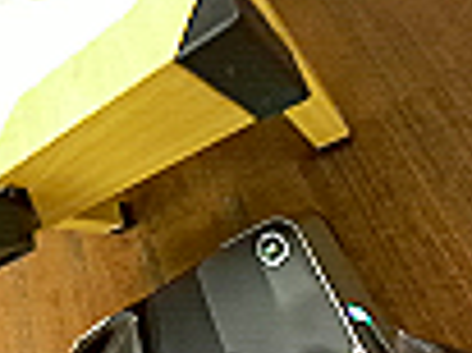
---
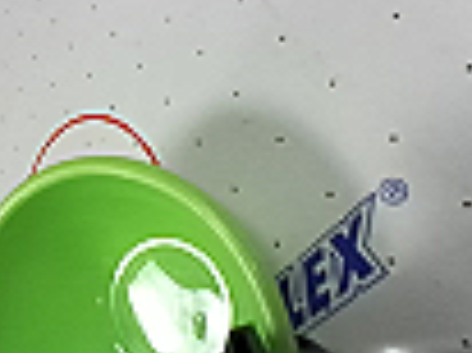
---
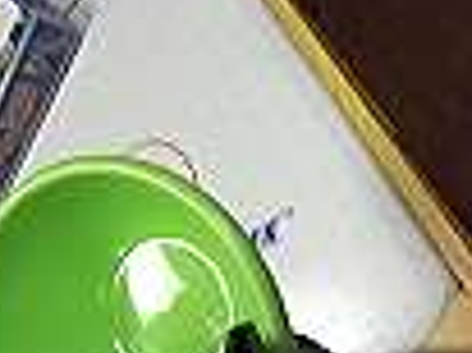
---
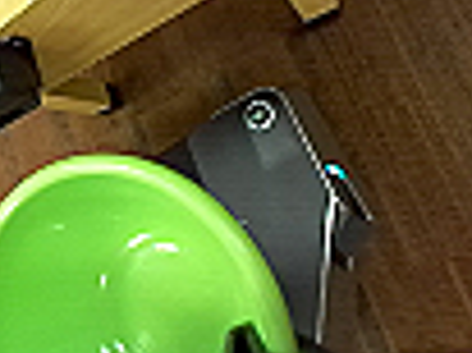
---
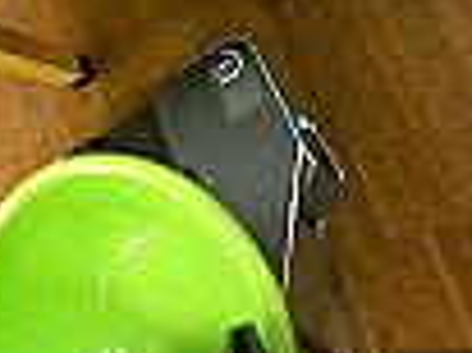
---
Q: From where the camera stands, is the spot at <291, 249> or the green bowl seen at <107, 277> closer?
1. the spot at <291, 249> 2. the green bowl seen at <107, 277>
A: 2
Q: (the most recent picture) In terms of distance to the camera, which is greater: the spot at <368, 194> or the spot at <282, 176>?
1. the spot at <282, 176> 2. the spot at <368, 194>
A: 2
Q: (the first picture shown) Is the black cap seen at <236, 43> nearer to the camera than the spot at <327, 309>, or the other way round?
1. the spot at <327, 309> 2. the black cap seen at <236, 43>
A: 2
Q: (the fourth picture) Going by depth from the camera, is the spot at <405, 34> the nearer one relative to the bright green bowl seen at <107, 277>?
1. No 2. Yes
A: 1
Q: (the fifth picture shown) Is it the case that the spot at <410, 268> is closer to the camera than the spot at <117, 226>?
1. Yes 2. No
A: 2
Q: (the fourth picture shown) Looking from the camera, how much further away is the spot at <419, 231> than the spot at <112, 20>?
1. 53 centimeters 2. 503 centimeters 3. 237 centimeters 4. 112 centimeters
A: 1
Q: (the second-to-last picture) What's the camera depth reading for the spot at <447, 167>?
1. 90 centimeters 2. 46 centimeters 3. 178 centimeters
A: 1
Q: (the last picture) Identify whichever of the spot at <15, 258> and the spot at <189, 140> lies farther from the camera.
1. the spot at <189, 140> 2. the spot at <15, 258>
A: 1
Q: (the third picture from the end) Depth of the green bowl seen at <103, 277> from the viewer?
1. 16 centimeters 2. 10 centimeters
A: 1
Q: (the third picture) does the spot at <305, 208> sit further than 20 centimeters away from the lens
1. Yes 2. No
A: 1
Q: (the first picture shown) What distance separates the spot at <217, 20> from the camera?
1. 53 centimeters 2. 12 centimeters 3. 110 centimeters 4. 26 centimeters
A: 4
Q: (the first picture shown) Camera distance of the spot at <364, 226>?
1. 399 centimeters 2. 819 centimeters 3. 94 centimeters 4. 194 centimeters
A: 3
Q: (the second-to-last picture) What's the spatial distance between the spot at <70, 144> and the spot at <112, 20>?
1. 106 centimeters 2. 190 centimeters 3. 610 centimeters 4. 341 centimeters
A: 1
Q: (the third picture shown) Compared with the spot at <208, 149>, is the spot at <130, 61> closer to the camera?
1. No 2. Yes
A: 1
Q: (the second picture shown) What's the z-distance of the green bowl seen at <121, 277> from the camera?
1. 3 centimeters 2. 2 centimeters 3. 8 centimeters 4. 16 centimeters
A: 4
